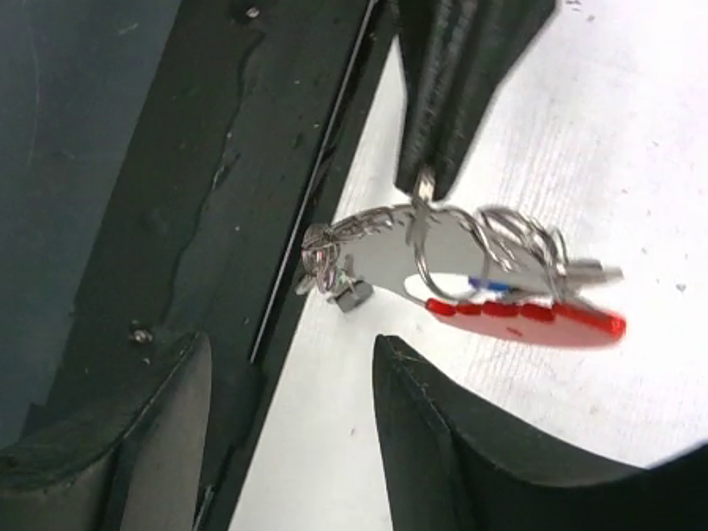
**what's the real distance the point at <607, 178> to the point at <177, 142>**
29.1 centimeters.

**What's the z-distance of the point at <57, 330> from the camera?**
42.4 centimeters.

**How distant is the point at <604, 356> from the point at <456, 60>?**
31.1 centimeters.

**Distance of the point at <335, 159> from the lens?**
42.9 centimeters.

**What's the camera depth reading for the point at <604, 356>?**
39.9 centimeters.

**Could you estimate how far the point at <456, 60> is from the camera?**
13.6 centimeters.

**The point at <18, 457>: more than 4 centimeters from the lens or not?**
Yes.

